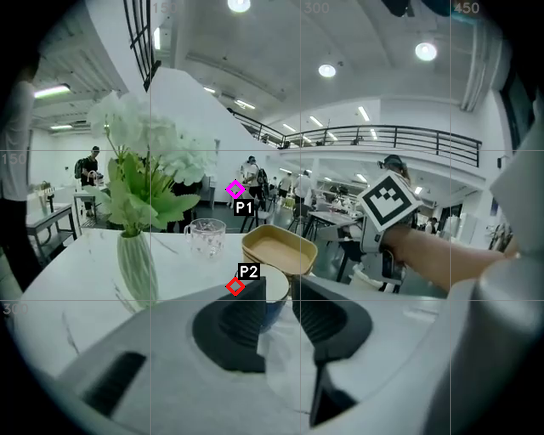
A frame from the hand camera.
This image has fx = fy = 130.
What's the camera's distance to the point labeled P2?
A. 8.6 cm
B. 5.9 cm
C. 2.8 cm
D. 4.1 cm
A.
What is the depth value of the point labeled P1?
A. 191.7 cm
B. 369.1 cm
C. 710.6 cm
B.
